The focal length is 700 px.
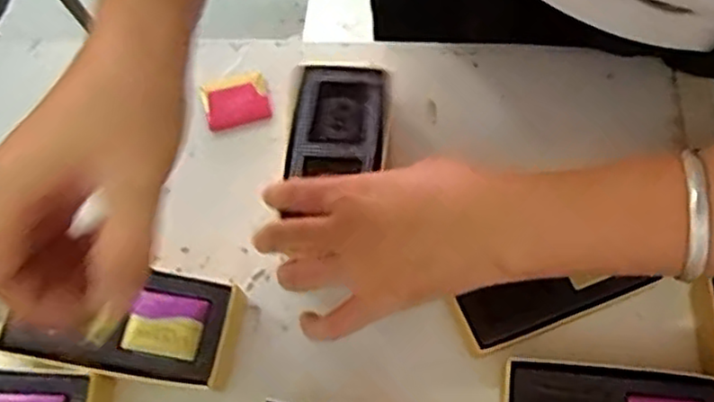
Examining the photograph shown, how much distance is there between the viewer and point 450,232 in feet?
1.045

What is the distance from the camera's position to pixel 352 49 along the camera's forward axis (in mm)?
472

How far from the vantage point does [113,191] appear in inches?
9.80

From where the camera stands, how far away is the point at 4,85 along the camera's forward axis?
47.7 cm

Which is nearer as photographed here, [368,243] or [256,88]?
[368,243]

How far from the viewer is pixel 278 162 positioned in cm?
44.6

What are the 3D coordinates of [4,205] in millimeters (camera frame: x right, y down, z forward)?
(-117, 2, 247)

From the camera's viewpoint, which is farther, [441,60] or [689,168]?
[441,60]

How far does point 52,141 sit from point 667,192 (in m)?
0.232

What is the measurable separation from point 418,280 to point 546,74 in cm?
20.9

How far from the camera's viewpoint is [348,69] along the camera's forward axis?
430mm

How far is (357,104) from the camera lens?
423mm

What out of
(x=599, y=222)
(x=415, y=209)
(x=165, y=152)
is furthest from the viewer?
(x=415, y=209)

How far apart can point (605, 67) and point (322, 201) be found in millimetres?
230

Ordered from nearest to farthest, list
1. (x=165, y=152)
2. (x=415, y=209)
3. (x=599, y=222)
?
(x=165, y=152) < (x=599, y=222) < (x=415, y=209)

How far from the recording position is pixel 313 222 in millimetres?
352

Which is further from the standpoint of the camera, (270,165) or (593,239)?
(270,165)

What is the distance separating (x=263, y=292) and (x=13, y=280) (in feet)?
0.555

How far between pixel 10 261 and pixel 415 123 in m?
0.259

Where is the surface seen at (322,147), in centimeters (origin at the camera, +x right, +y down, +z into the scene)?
(-1.9, -3.1, 41.2)

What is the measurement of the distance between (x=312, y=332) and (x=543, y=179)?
13.6cm

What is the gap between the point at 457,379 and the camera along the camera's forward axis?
0.391m

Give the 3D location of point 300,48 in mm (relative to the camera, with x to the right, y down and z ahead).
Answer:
(-36, -102, 475)
